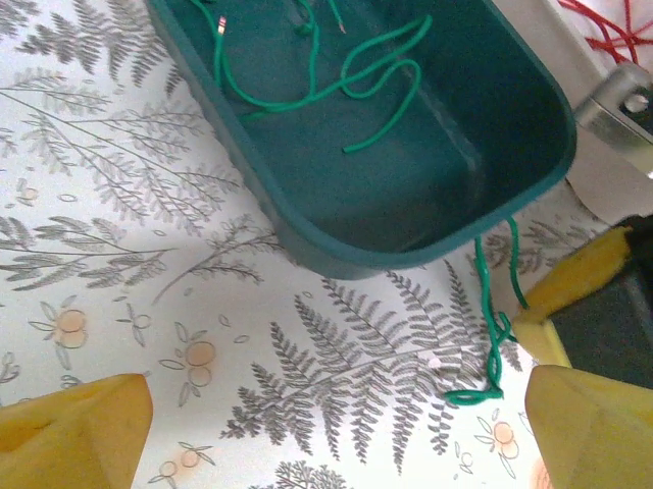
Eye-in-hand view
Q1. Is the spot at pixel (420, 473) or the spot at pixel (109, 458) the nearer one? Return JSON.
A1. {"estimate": "spot at pixel (109, 458)"}

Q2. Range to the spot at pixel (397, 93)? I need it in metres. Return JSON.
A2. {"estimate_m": 0.256}

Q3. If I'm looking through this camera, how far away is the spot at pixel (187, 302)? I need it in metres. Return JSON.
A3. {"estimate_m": 0.188}

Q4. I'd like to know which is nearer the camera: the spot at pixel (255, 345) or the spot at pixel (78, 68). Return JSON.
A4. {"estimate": "spot at pixel (255, 345)"}

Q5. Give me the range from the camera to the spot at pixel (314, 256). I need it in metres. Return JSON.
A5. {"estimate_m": 0.162}

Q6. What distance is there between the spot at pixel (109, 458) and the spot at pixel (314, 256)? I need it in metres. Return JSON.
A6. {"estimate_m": 0.100}

